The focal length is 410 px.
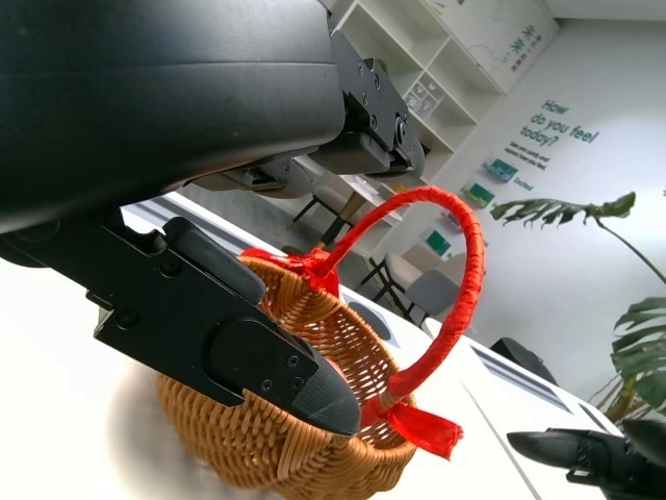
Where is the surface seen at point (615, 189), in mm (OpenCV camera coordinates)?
(1817, -400, 2683)

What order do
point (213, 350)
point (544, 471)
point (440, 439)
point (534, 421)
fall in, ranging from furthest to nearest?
1. point (534, 421)
2. point (544, 471)
3. point (440, 439)
4. point (213, 350)

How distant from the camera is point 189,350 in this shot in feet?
0.294

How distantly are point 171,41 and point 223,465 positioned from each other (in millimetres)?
229

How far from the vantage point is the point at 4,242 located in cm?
6.8

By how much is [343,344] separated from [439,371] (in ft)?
1.122

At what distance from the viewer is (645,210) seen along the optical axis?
8.212 feet

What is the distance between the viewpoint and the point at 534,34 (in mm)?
3525

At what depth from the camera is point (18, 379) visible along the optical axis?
233mm

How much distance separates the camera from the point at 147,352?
0.085m

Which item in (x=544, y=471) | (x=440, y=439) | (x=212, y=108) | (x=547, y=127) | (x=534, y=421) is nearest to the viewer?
(x=212, y=108)

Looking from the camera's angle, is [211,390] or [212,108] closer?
[212,108]

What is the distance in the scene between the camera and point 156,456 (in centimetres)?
24.6

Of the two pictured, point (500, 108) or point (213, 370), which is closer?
point (213, 370)

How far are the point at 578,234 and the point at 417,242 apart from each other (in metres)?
1.393

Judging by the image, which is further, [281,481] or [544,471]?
[544,471]

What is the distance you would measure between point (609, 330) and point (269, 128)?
112.77 inches

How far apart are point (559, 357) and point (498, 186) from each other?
57.11 inches

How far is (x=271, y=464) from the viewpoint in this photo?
0.689 ft

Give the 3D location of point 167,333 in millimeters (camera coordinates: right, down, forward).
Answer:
(-36, 18, 86)

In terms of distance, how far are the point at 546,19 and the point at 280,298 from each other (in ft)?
13.642

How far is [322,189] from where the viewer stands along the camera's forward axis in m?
3.386

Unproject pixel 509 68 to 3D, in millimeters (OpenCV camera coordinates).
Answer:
(1502, -1602, 3607)
